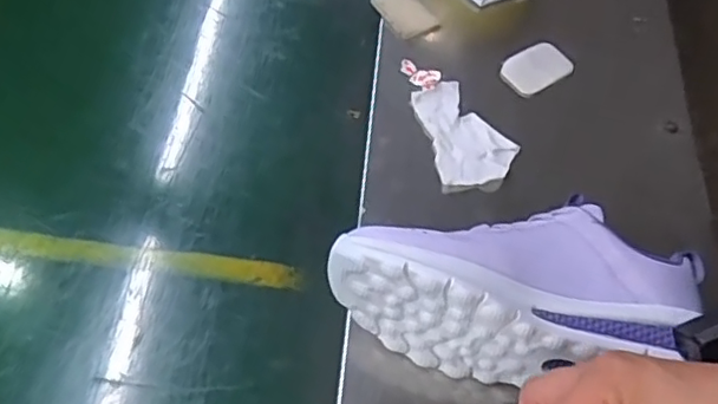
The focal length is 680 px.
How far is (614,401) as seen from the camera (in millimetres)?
303

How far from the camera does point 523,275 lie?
0.396 metres

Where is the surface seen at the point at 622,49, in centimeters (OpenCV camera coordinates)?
(23.5, -13.6, 60.6)

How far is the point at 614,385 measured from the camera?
304 millimetres

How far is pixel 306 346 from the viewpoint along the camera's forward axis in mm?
478

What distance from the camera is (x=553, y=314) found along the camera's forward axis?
0.386 metres

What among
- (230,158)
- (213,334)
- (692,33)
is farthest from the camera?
(692,33)

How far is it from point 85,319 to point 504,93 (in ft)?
1.229

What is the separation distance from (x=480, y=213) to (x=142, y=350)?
265mm

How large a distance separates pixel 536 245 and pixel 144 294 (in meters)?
0.271

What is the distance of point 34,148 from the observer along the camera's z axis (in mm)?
541

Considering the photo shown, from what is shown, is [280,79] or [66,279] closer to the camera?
[66,279]

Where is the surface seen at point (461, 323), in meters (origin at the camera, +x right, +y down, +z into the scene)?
(0.058, 0.069, 0.389)

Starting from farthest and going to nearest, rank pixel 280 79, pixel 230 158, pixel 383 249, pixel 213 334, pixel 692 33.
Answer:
pixel 692 33 → pixel 280 79 → pixel 230 158 → pixel 213 334 → pixel 383 249

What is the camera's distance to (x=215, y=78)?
1.900ft

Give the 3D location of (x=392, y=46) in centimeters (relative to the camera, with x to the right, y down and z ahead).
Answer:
(2.9, -13.3, 58.0)

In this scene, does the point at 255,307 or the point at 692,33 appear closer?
the point at 255,307

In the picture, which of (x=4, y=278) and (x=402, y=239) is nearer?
(x=402, y=239)

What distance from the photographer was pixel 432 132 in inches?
21.27

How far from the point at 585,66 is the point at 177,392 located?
426 mm

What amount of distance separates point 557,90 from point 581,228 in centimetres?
19.6

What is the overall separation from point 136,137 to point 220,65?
0.099 meters

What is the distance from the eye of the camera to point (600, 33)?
61.4 centimetres
